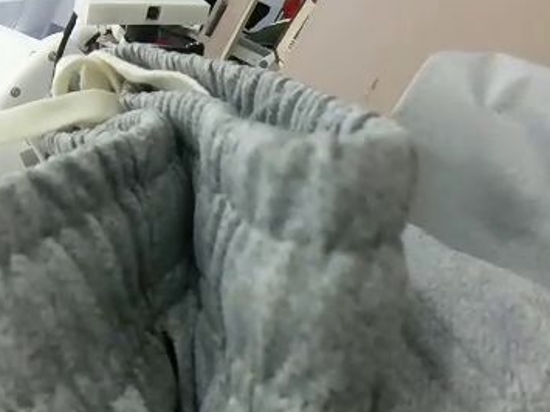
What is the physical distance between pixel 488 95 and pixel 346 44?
0.283m

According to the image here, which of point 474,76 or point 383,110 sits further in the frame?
point 383,110

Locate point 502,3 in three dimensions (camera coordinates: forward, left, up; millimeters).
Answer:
(322, -145, 131)

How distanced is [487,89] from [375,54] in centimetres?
19.1

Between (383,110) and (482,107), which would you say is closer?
(482,107)

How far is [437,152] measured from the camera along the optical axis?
319 millimetres

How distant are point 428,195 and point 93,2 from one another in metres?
0.211

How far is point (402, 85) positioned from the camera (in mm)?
405

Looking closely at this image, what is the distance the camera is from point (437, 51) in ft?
1.224

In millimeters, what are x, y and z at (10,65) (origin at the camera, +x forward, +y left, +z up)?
(3548, 1834, 1020)

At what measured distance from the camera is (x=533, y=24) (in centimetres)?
28.4

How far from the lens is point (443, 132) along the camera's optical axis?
32.0 centimetres

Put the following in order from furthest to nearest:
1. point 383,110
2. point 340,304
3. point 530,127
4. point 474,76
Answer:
point 383,110 → point 474,76 → point 530,127 → point 340,304

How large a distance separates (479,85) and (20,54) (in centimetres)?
391.3

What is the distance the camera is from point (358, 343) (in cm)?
7.4

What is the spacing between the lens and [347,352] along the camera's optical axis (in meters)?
0.073

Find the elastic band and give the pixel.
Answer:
(275, 200)

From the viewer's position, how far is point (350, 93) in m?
0.490
